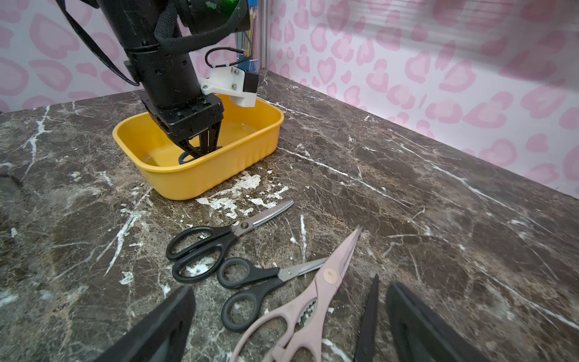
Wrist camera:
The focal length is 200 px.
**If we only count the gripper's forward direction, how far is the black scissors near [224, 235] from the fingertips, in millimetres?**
Approximately 132 mm.

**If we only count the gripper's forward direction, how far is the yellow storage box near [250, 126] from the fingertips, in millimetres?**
Approximately 380 mm.

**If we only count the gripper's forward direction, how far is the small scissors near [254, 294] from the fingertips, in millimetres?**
Approximately 72 mm.

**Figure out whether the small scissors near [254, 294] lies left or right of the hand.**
Left.

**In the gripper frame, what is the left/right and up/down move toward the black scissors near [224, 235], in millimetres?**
Left 79 mm, down 79 mm.

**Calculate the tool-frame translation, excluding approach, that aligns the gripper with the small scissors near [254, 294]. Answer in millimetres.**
Left 34 mm, down 98 mm.

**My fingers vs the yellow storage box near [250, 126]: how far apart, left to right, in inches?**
Left 3.3 in.

